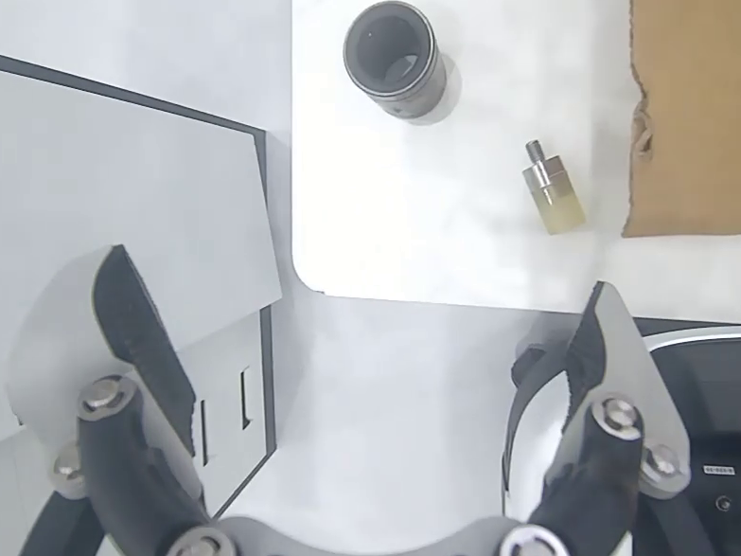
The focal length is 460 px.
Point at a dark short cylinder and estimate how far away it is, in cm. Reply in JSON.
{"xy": [392, 52], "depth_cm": 27.2}
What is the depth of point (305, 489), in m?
1.10
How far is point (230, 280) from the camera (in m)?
0.79
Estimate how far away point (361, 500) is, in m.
1.06
